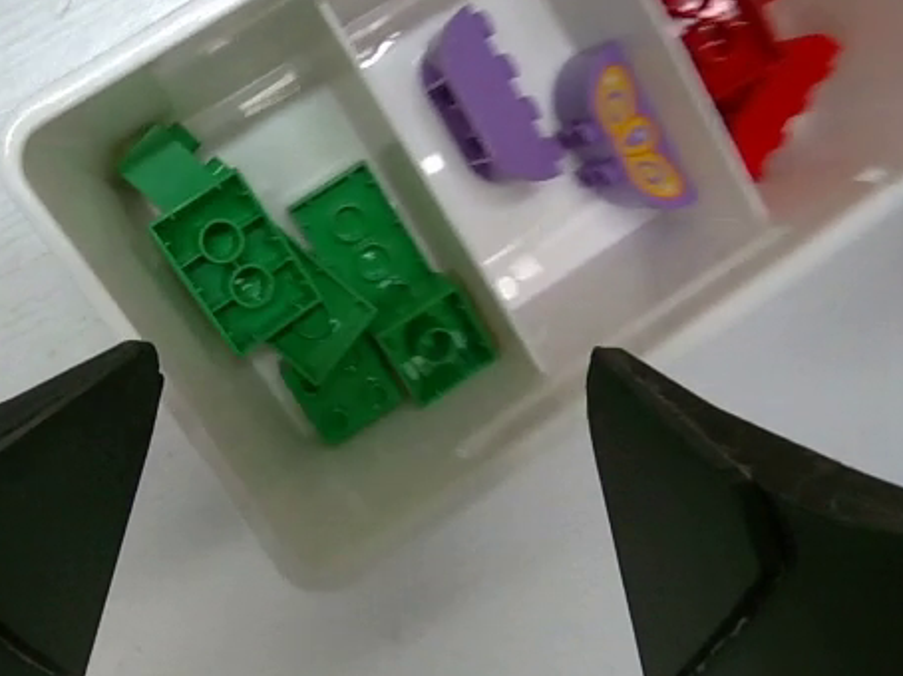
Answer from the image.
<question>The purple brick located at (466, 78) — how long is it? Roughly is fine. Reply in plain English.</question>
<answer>Roughly 6 cm.</answer>
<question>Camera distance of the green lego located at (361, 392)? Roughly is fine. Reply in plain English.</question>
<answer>Approximately 27 cm.</answer>
